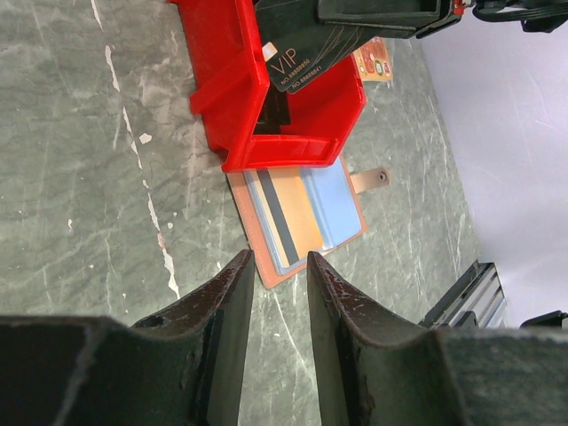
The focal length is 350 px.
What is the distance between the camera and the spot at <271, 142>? 9.9 inches
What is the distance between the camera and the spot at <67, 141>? 7.7 inches
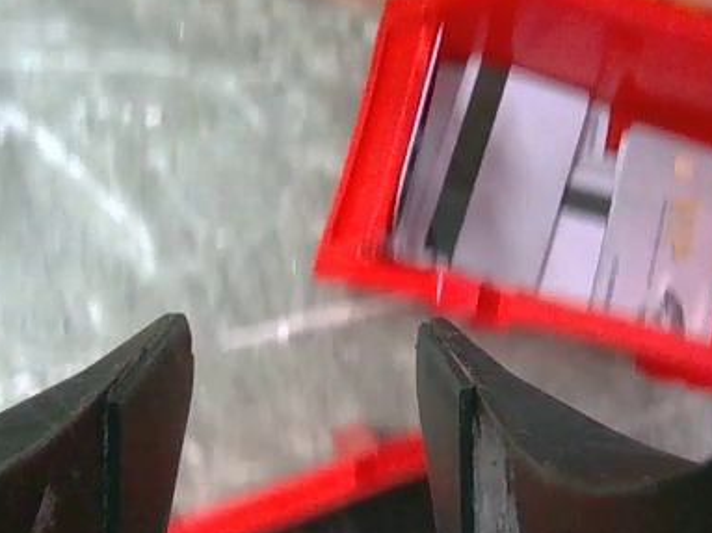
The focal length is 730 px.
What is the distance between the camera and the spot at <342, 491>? 8.8 inches
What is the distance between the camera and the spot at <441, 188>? 11.9 inches
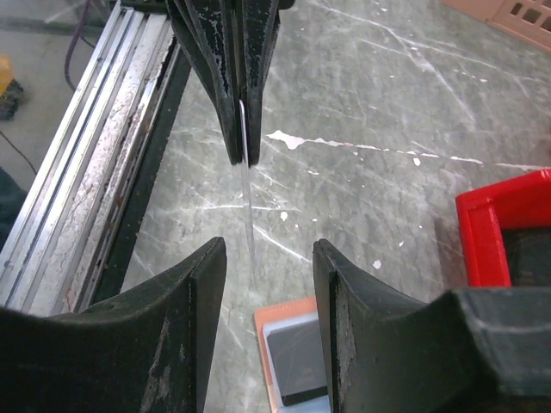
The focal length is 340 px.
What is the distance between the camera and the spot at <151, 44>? 15.8 inches
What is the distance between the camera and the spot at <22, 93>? 50.3 inches
